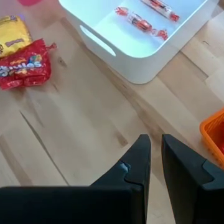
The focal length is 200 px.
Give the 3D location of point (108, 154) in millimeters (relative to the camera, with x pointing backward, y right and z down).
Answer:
(-253, -3, 53)

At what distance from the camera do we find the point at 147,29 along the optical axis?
290 mm

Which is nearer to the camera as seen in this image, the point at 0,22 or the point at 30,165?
the point at 30,165

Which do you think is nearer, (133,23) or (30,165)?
(30,165)

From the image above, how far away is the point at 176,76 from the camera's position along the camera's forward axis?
0.274 meters

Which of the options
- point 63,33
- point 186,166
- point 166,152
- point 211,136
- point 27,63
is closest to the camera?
point 186,166

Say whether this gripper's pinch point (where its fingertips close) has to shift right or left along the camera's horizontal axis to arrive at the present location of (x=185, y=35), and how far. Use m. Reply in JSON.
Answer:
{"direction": "right", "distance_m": 0.068}

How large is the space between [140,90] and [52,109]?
0.393 ft

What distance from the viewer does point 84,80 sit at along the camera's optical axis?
0.291 metres

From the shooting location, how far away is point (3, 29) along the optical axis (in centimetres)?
31.4

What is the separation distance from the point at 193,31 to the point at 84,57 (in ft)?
0.525

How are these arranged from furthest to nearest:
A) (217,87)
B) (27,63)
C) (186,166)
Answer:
(27,63) > (217,87) > (186,166)

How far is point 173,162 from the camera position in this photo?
0.085 meters

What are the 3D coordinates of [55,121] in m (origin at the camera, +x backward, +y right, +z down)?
(-0.277, -0.072, 0.013)

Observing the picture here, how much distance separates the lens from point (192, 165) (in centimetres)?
7.0

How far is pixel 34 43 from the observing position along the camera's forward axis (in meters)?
0.299

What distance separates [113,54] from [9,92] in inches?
6.34

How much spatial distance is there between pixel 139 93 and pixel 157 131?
0.058m

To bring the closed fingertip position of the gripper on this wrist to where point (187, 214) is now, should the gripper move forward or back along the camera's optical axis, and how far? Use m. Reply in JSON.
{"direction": "back", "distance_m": 0.036}

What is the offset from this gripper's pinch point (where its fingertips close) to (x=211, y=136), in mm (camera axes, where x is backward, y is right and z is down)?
(-115, 89, 11)

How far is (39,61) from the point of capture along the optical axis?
29.1cm

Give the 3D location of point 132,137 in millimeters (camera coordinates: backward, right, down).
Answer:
(-256, 26, 32)

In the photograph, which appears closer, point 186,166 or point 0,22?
point 186,166

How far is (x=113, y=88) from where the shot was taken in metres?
0.281

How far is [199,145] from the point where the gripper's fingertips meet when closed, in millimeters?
160

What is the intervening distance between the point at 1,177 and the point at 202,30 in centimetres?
33.8

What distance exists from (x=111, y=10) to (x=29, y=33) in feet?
0.431
